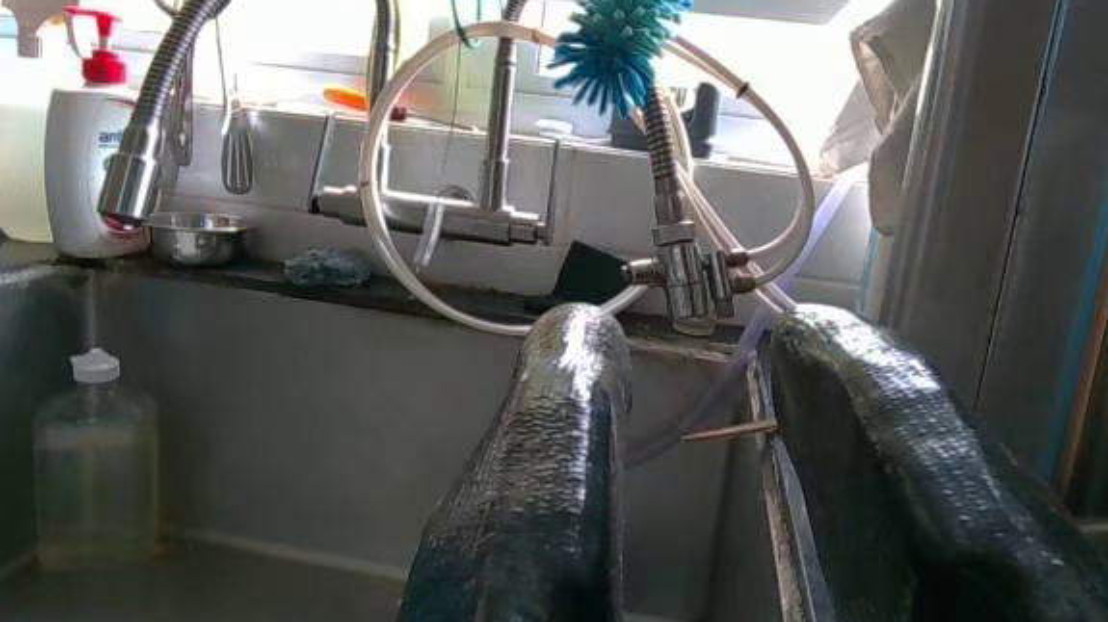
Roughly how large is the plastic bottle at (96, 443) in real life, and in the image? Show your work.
Real size ~ 17.0 cm
Endpoints: (96, 349), (96, 567)
Apparent size = 567 - 349 = 218 px
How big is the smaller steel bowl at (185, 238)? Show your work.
Real size ~ 7.1 cm
Endpoints: (152, 236), (242, 242)
Apparent size = sqrt((242 - 152)**2 + (242 - 236)**2) = 90 px
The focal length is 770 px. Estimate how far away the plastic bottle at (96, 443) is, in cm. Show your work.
Depth = focal length * real size / apparent size = 770 * 17.0 / 218 = 60.0 cm
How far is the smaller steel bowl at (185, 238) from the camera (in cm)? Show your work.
Depth = focal length * real size / apparent size = 770 * 7.1 / 90 = 60.7 cm
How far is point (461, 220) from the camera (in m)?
0.575
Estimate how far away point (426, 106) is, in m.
0.636
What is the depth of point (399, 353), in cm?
59.6
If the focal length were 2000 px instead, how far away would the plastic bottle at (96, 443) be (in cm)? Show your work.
Depth = focal length * real size / apparent size = 2000 * 17.0 / 218 = 156.0 cm
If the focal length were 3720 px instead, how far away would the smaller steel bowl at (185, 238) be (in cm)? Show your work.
Depth = focal length * real size / apparent size = 3720 * 7.1 / 90 = 293.5 cm
